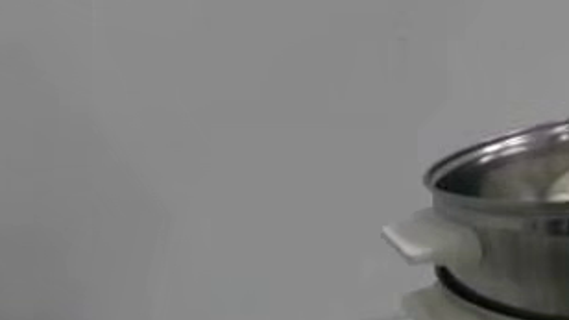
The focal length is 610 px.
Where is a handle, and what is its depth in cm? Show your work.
Location: (429, 239)
Edge pixels: (385, 237), (477, 237)
Size in pixels = 477 - 385 = 92 px
Real size ≈ 6.1 cm
Distance = focal length * real size / size in pixels = 610 * 6.1 / 92 = 40.4 cm
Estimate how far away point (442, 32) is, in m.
0.68
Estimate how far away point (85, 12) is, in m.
0.66
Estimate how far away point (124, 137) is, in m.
0.69
